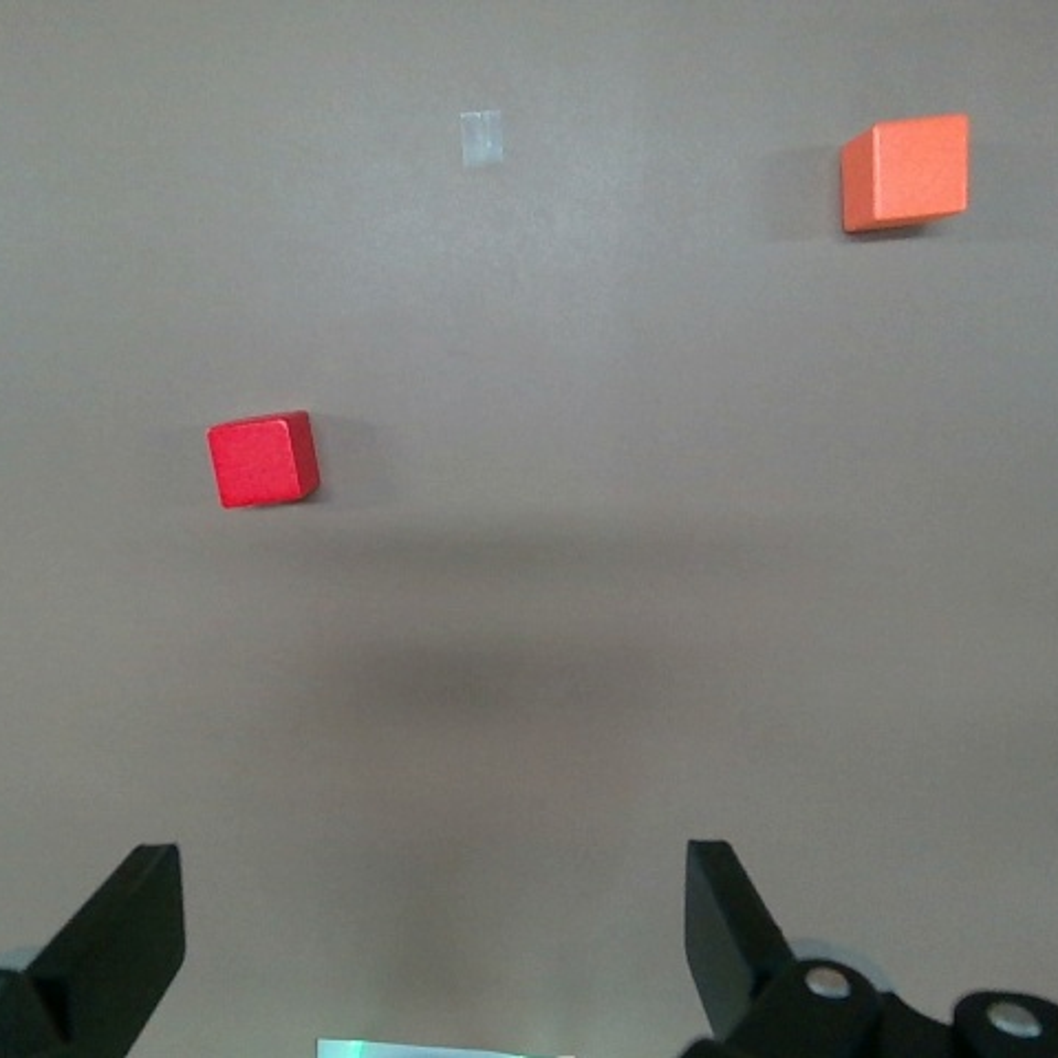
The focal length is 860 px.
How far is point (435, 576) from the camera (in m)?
0.557
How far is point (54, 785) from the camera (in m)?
0.601
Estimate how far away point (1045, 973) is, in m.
0.603
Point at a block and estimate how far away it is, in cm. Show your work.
Location: (907, 166)
Opposite edges: (905, 120), (905, 223)
Apparent span = 223 - 120 = 103 px
Physical span ≈ 5.3 cm
Distance from the camera = focal length * physical span / apparent span = 860 * 5.3 / 103 = 44.3 cm
